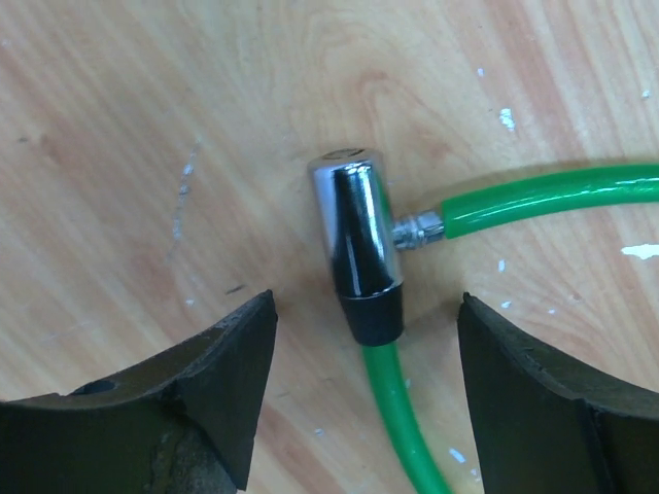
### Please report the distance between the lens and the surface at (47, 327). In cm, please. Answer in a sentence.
The estimated depth of the surface at (47, 327) from the camera is 16.8 centimeters.

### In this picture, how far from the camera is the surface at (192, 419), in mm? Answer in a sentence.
In camera coordinates, the surface at (192, 419) has a depth of 80 millimeters.

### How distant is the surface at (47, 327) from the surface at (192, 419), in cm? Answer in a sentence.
The real-world distance between the surface at (192, 419) and the surface at (47, 327) is approximately 11.7 centimeters.

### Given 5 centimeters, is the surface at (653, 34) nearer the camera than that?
No.

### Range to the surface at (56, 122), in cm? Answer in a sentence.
The camera sees the surface at (56, 122) at a depth of 14.4 centimeters.

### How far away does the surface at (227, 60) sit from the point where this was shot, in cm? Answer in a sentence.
The surface at (227, 60) sits 13.3 centimeters from the camera.

